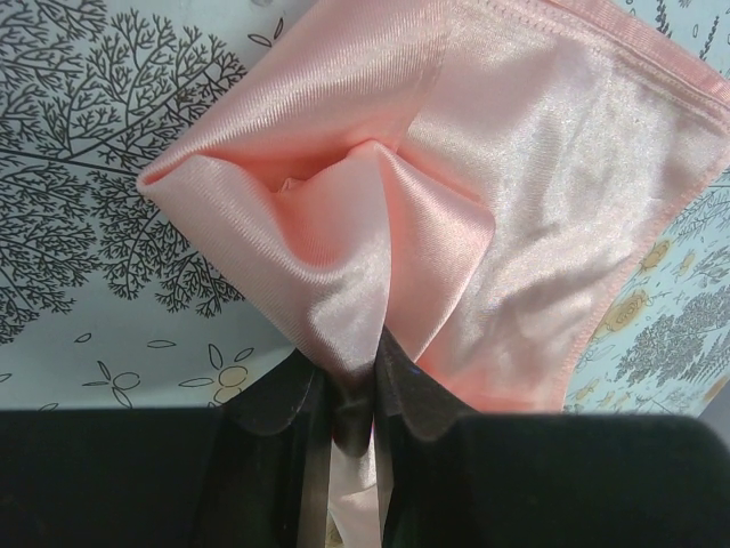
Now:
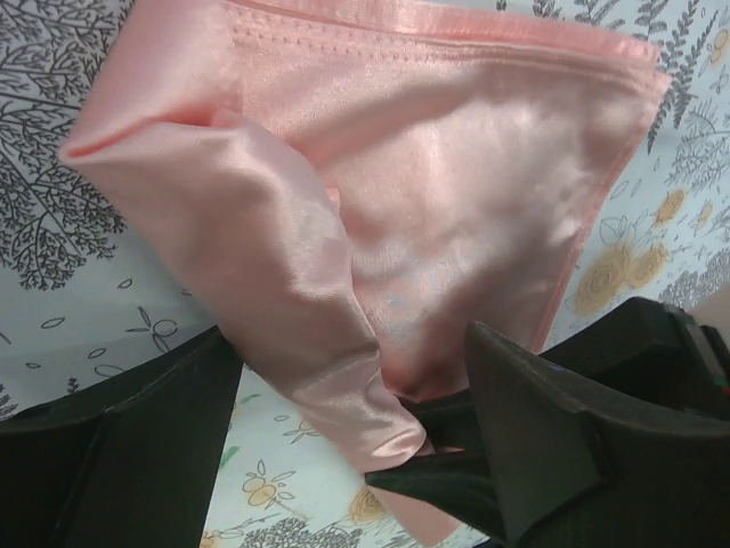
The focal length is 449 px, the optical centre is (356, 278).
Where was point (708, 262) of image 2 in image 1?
[685, 305]
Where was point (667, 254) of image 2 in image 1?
[648, 299]
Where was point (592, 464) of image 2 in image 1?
on the gripper
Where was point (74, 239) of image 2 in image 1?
[25, 293]
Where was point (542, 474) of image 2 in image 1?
on the gripper
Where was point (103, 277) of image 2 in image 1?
[57, 332]
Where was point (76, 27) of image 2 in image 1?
[35, 69]
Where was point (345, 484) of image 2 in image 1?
hidden
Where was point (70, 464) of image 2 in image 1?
on the gripper
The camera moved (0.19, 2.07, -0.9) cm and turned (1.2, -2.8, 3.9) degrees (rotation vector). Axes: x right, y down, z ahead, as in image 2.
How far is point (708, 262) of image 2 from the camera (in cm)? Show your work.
In image 1: (685, 305)
Lens distortion: small
With the camera's turn undone = (685, 305) rotated by (-1.2, 2.8, -3.9) degrees = (722, 292)
Shift in y = 292 - 262 = 30 px
Pixels from centre = 292 - 278 = 14 px
Depth = (focal length * move down - pixels from centre * move ahead) / shift = (449 * 2.07 - 14 * (-0.9)) / 30 = (929.43 - (-12.6)) / 30 = 942.03 / 30 = 31.4 cm
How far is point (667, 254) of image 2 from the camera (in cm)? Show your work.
In image 1: (648, 299)
Lens distortion: small
With the camera's turn undone = (648, 299) rotated by (-1.2, 2.8, -3.9) degrees = (682, 288)
Shift in y = 288 - 254 = 34 px
Pixels from centre = 288 - 278 = 10 px
Depth = (focal length * move down - pixels from centre * move ahead) / shift = (449 * 2.07 - 10 * (-0.9)) / 34 = (929.43 - (-9)) / 34 = 938.43 / 34 = 27.6 cm
